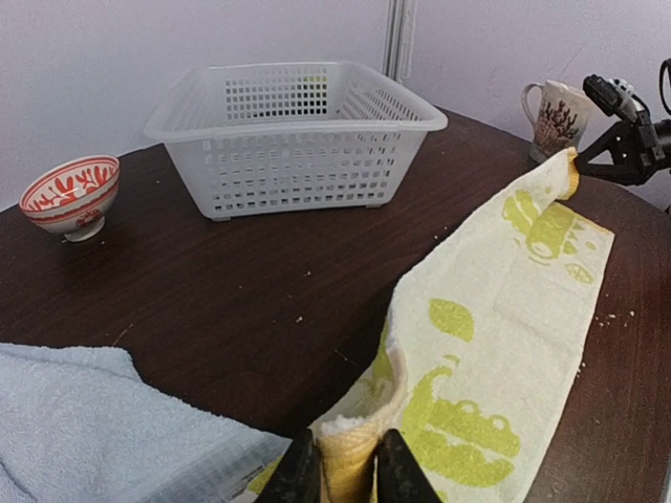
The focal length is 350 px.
Q: How much extra depth does the spot at pixel (626, 411) have over the yellow hem at (351, 456)?
A) 0.105 m
B) 0.056 m
A: A) 0.105 m
Q: Please identify which of the spot at pixel (373, 210) and the spot at pixel (639, 206) is nearest the camera.
A) the spot at pixel (373, 210)
B) the spot at pixel (639, 206)
A: A) the spot at pixel (373, 210)
Q: Work out how far the spot at pixel (61, 315) is from the camera's viewpoint.
A) 0.368 m
B) 0.219 m
C) 0.130 m
A: B) 0.219 m
